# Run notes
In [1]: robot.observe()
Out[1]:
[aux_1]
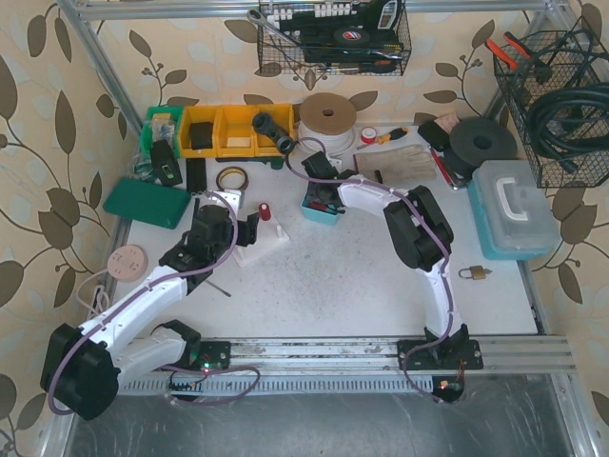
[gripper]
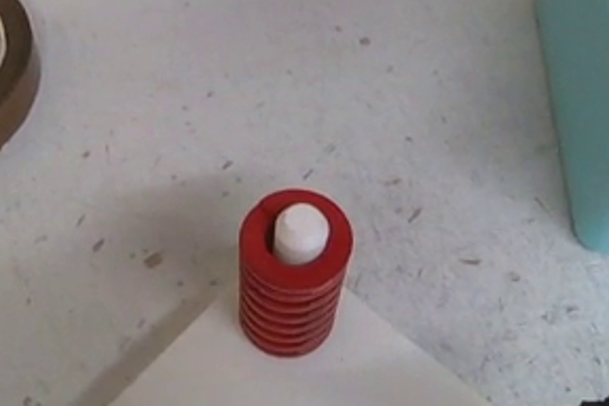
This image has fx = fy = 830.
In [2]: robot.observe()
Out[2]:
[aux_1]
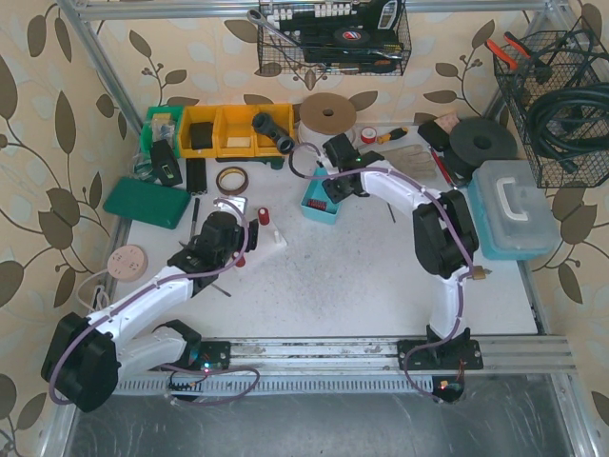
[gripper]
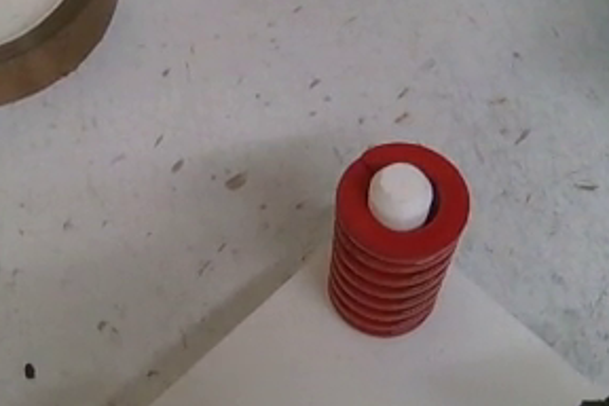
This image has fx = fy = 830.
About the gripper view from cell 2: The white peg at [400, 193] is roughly 14 millimeters across.
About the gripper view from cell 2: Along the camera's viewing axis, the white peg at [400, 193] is 179 millimeters out.
